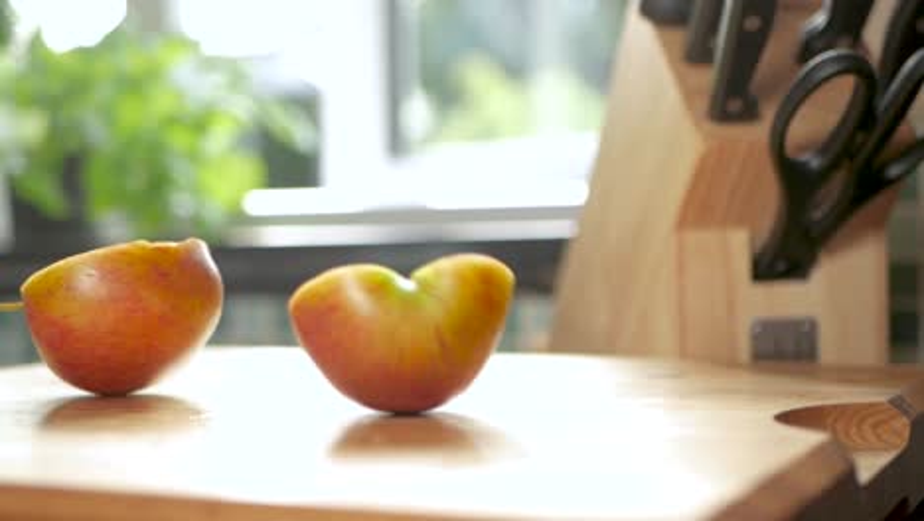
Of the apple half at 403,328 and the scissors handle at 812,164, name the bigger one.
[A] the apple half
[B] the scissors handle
[B] the scissors handle
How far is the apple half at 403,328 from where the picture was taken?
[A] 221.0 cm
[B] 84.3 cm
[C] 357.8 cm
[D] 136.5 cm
[B] 84.3 cm
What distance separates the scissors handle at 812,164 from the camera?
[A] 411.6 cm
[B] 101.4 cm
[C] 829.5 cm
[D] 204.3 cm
[B] 101.4 cm
